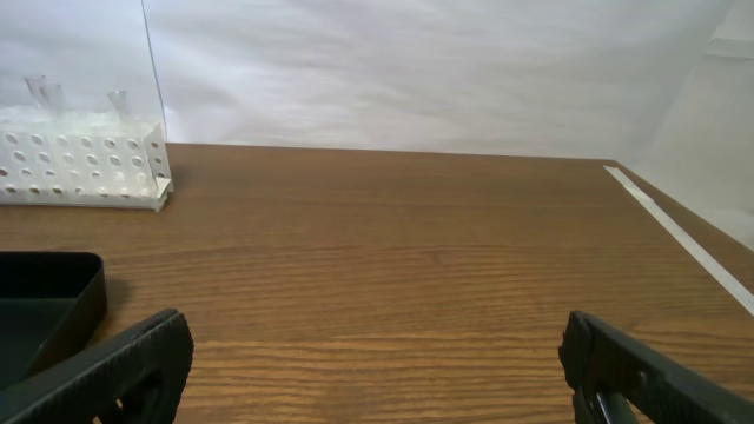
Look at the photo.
Of the two sideways gaps around the rack at column 80, row 165, is the gap to the left border the smaller one? Return JSON.
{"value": "yes"}
After a horizontal flip of this frame, like a selfie preview, where would the rack at column 80, row 165 appear: right or left? Return JSON.
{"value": "right"}
